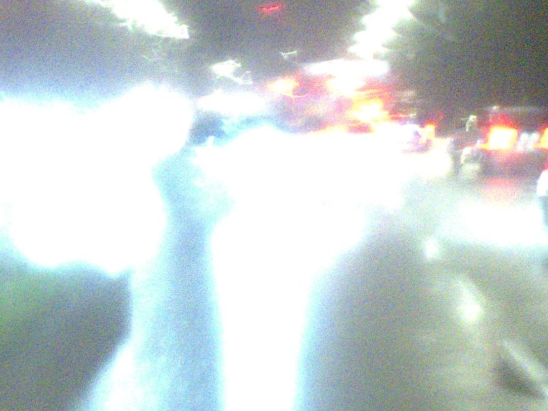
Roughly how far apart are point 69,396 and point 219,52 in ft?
121

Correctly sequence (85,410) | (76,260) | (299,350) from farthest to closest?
(76,260) > (299,350) > (85,410)

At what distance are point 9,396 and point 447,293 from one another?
24.4ft

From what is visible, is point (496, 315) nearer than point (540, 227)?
Yes

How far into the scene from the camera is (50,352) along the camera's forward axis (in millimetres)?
14402

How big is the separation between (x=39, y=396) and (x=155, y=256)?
11020 mm

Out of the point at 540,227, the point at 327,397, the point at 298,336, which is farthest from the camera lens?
the point at 540,227

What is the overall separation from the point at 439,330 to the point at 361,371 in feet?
9.36

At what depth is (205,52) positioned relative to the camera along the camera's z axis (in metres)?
48.9

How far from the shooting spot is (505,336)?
52.6 ft

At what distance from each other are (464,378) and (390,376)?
0.44 meters

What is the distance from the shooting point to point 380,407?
11.9 meters

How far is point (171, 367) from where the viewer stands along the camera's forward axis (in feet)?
44.4

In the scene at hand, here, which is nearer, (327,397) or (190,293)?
(327,397)

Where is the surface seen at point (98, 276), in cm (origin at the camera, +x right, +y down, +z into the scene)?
(-152, 60, 1892)

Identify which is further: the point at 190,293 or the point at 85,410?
the point at 190,293

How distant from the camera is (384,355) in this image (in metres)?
14.5

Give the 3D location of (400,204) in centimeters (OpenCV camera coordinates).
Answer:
(265, -3, 4569)

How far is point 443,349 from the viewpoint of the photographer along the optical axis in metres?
14.8

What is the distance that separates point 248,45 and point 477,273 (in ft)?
92.8

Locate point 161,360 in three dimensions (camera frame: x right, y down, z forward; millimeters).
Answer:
(-735, 1004, 14273)

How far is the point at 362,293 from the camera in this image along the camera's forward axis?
741 inches

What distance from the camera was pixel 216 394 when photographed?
12.6 meters
